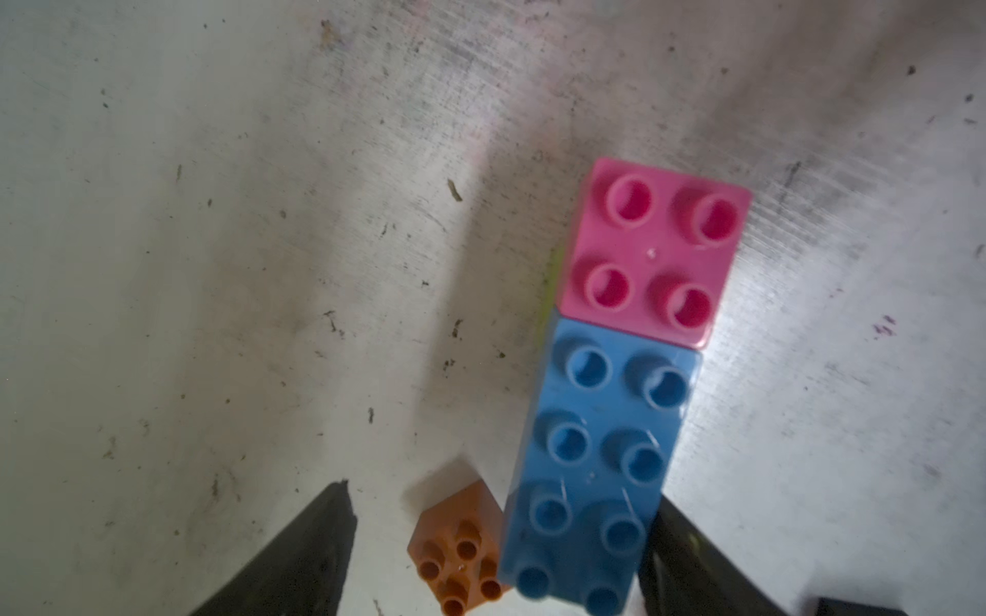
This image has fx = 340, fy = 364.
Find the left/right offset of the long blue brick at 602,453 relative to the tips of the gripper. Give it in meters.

Right: 0.025 meters.

